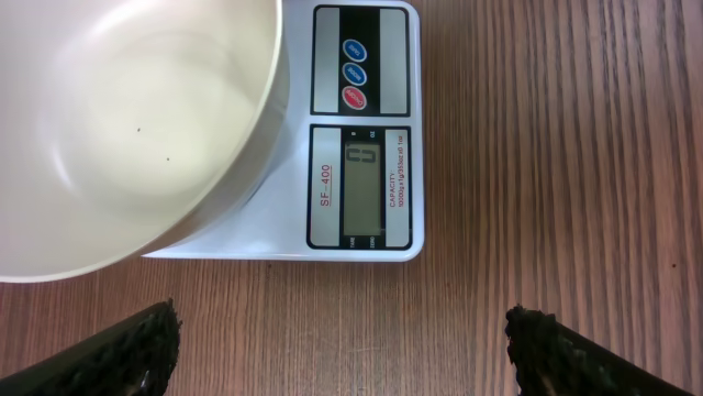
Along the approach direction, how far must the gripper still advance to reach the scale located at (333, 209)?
9.9 cm.
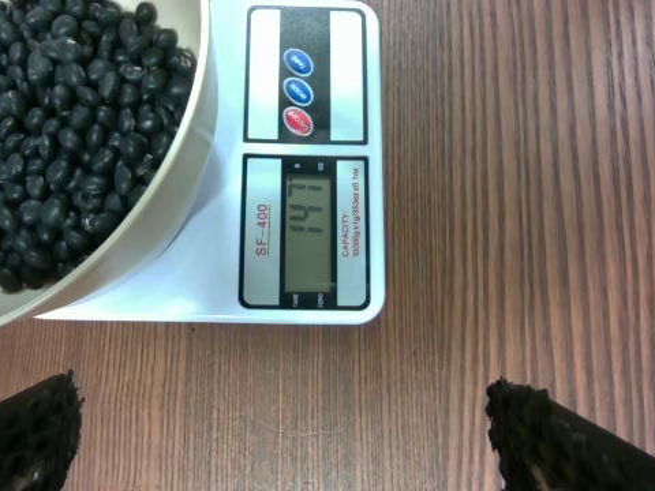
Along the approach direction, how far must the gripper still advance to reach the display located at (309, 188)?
11.6 cm.
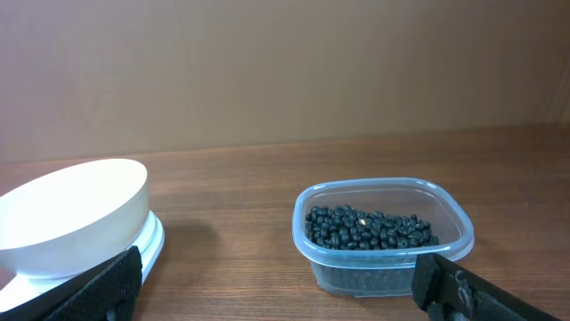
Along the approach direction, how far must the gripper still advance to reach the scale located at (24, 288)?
15.1 cm.
